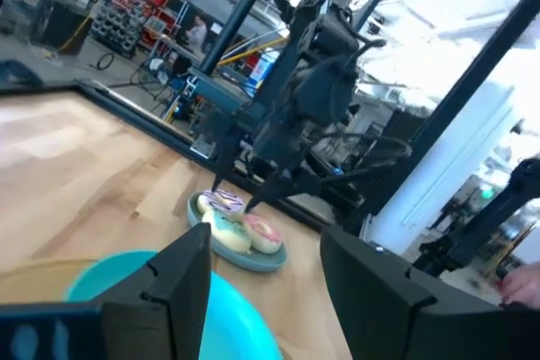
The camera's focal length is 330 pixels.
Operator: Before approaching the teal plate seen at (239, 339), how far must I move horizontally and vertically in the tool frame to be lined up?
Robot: left by 0.5in and down by 7.9in
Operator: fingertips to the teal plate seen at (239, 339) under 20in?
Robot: yes
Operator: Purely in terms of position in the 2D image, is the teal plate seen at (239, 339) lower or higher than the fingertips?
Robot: lower
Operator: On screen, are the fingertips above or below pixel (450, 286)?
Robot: above
